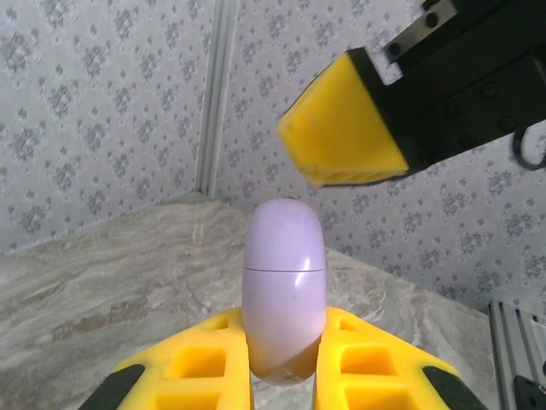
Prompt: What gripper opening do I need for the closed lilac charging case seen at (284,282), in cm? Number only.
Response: 1.9

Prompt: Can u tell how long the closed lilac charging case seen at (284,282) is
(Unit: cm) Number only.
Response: 4.3

